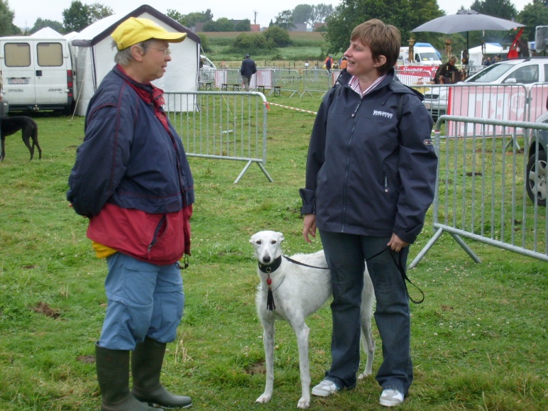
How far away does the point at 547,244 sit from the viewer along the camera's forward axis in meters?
4.71

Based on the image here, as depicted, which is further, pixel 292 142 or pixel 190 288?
pixel 292 142

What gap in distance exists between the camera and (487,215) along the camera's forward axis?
7.79 metres

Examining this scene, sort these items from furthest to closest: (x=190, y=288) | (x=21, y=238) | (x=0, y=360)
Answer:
(x=21, y=238) → (x=190, y=288) → (x=0, y=360)

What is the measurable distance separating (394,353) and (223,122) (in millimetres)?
12687

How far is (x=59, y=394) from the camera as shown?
3566 mm

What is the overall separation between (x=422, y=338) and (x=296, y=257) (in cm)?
125

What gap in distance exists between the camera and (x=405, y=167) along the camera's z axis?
3.17 metres

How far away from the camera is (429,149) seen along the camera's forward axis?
3189 millimetres

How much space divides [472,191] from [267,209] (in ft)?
10.8

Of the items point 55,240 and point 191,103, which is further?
point 191,103

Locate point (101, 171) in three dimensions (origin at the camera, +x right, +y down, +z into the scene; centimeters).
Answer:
(-77, -15, 285)

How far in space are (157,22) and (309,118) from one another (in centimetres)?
576

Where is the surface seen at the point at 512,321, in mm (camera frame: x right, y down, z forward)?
(1737, 845, 4641)

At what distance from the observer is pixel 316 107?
24312mm

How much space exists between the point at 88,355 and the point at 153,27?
2.27 m

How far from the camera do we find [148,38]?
2959mm

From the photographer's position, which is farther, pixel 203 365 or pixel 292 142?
pixel 292 142

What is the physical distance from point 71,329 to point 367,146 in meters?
2.71

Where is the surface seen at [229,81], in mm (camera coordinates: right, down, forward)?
(-2372, -6537, 33719)

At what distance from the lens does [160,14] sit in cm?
2019

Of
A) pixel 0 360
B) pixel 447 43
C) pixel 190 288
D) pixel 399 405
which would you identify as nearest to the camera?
pixel 399 405

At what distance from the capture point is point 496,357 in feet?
13.1
